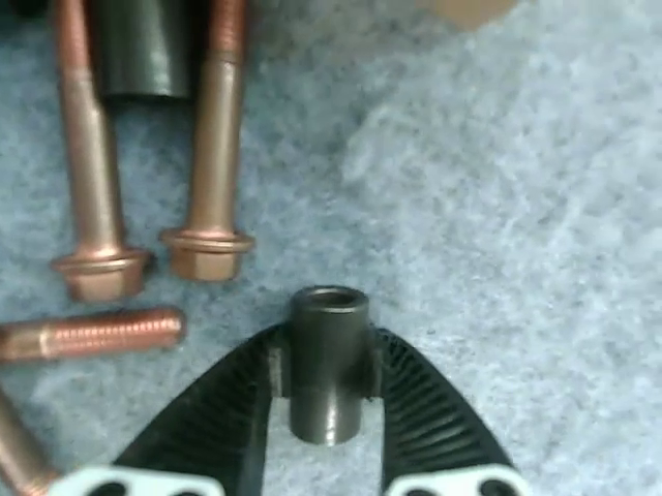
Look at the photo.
* **the short black sleeve_width:** 25 mm
* **the short black sleeve depth (from camera):** 103 mm
* **the short black sleeve tip-to-tip length:** 37 mm
